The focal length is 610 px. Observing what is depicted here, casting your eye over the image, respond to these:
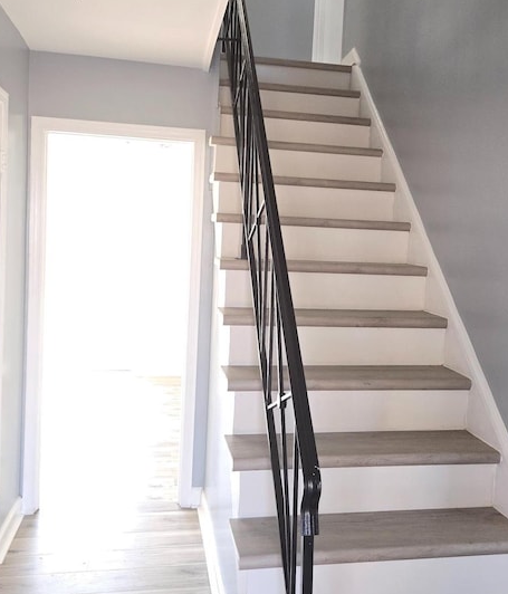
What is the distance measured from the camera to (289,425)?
2.42 metres

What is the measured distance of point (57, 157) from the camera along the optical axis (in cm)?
665

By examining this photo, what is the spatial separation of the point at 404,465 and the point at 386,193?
5.22 feet

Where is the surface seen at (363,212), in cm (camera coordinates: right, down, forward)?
(59, -46, 328)

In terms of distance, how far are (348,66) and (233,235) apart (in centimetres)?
185

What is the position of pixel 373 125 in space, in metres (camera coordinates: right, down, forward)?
(0.71, -1.02, 3.61)

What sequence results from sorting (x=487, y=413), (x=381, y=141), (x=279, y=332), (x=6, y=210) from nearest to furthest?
(x=279, y=332)
(x=487, y=413)
(x=6, y=210)
(x=381, y=141)

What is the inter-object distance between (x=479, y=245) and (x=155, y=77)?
1.95 metres

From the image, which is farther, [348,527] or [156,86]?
[156,86]

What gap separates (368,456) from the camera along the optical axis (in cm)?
219

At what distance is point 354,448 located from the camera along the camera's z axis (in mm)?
2260

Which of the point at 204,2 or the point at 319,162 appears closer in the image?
the point at 204,2

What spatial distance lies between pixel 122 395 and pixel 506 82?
4.78m

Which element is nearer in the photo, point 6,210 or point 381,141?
point 6,210

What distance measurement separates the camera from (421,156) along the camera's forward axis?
3.01 m

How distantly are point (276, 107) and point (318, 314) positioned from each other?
5.30ft

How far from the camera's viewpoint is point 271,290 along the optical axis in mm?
2069

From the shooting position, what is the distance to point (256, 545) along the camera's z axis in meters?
1.98

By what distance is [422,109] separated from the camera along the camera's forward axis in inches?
118

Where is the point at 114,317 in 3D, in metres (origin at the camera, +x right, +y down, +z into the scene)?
(-1.61, 0.24, 7.11)

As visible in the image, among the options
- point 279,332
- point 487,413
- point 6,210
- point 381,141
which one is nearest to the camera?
point 279,332

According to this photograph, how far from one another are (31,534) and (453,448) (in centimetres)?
222

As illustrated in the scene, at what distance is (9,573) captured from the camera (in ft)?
9.41
